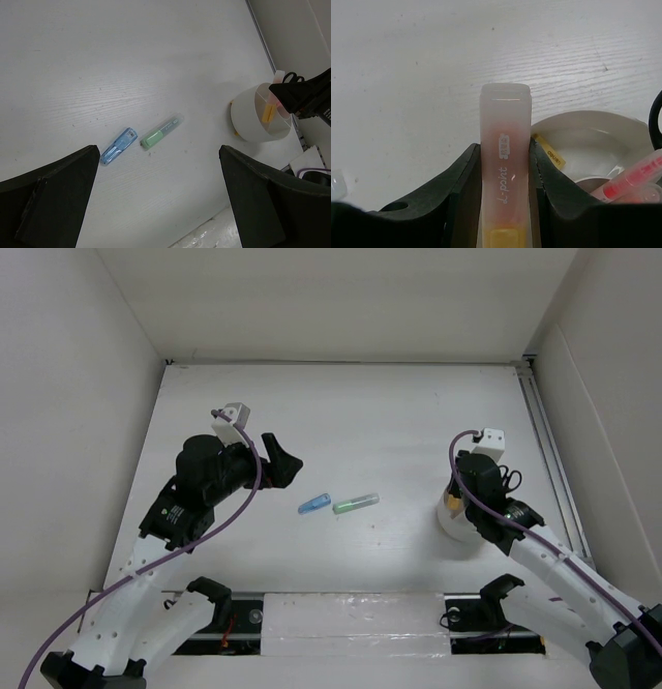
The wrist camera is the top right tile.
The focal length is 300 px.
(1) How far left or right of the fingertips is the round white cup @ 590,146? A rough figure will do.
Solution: 7 centimetres to the right
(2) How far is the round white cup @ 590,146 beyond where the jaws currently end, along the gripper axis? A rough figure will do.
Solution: 7 centimetres
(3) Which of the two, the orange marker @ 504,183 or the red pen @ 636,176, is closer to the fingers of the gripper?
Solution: the orange marker
